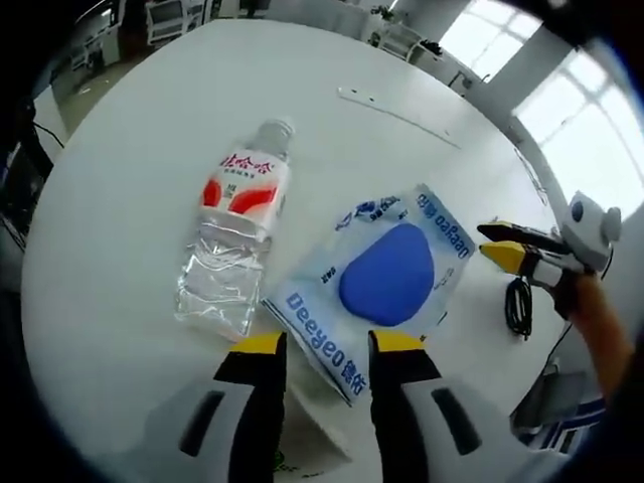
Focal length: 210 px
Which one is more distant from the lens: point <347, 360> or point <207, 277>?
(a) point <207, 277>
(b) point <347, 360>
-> b
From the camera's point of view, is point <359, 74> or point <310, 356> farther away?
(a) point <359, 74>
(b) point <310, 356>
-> a
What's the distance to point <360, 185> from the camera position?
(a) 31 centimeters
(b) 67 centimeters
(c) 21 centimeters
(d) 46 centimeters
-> c
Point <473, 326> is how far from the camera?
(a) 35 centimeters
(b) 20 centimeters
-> b
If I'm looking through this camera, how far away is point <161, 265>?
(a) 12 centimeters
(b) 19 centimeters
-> a
